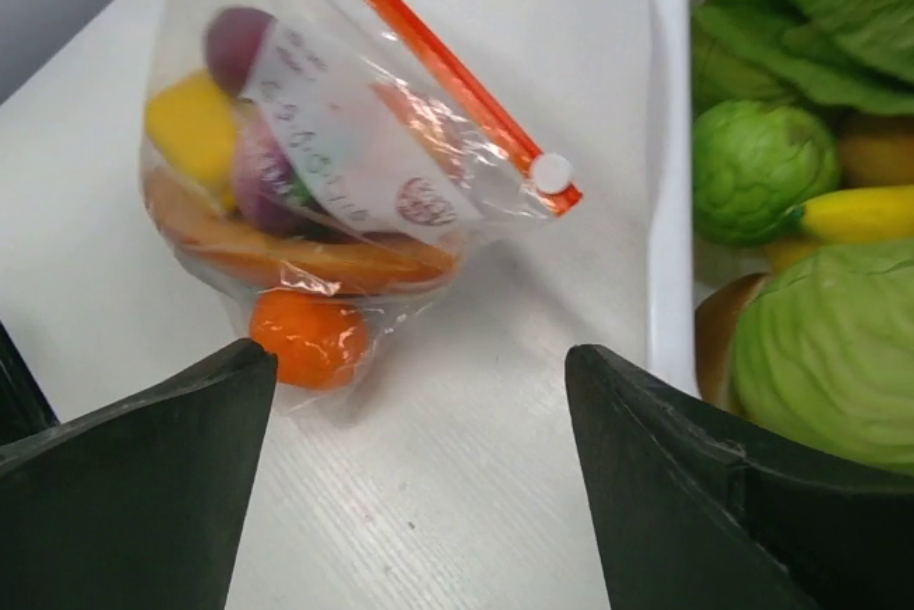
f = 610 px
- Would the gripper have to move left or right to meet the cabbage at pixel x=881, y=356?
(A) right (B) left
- A
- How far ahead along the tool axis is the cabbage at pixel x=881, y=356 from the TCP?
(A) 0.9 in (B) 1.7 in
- A
